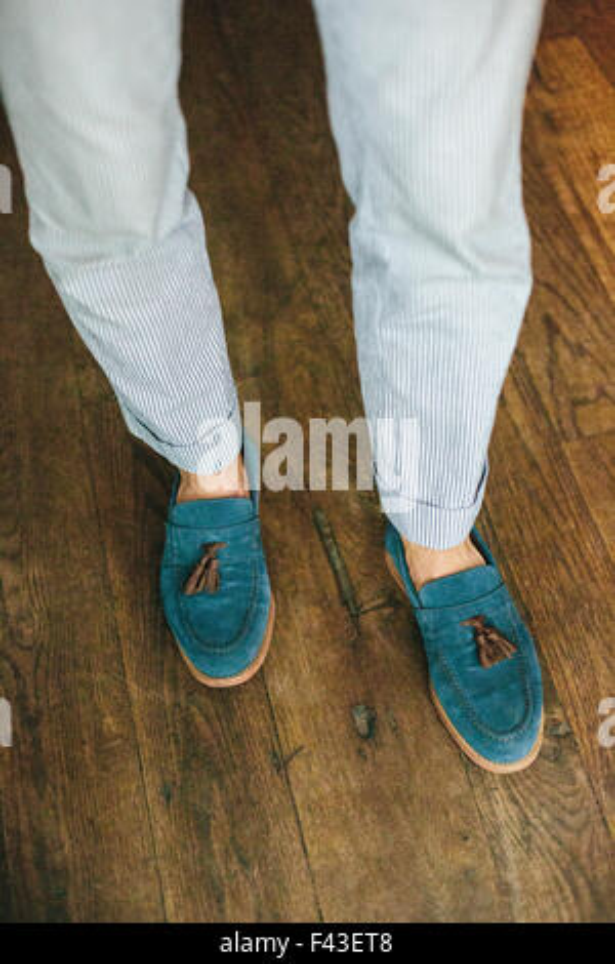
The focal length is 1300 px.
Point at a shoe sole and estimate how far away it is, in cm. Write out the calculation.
Pixel: (456, 733)
Opposite edges: (386, 552), (509, 772)
Span in the image = √((509 − 386)² + (772 − 552)²) = 252 px
Physical span ≈ 22.1 cm
Distance = focal length × physical span ÷ span in the image = 1300 × 22.1 ÷ 252 = 114.0 cm
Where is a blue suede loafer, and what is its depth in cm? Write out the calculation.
Pixel: (478, 661)
Opposite edges: (390, 524), (521, 768)
Span in the image = √((521 − 390)² + (768 − 524)²) = 277 px
Physical span ≈ 25.0 cm
Distance = focal length × physical span ÷ span in the image = 1300 × 25.0 ÷ 277 = 117.3 cm
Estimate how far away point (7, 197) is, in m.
1.557
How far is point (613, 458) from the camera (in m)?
1.302
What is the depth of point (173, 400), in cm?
113.4
